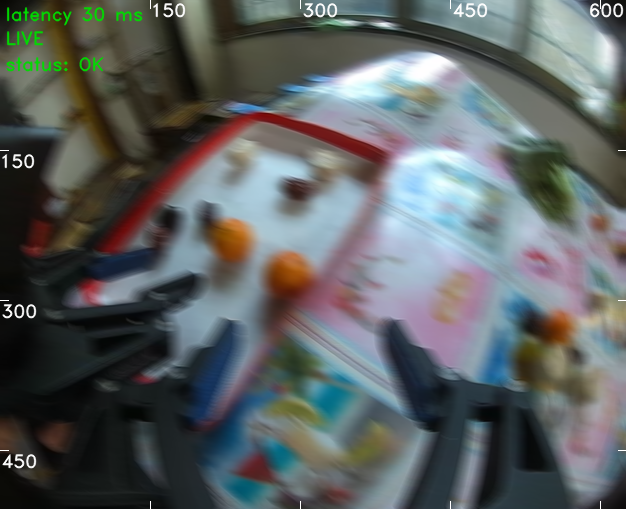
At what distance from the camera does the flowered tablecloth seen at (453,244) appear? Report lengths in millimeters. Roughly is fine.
It's roughly 206 mm from the lens.

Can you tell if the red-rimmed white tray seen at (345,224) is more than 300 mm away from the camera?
no

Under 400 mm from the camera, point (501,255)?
yes

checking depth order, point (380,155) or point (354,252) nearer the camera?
Should be point (354,252).

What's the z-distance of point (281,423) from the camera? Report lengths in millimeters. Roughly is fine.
The depth is 137 mm.

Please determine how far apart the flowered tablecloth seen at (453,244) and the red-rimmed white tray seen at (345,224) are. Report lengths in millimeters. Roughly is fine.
About 105 mm.

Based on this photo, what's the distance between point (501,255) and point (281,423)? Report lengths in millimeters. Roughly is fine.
Best guess: 242 mm.

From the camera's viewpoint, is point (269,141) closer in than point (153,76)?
yes

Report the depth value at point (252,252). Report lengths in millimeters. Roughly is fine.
Its depth is about 208 mm.

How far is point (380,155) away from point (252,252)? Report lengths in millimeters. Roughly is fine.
That's roughly 164 mm.

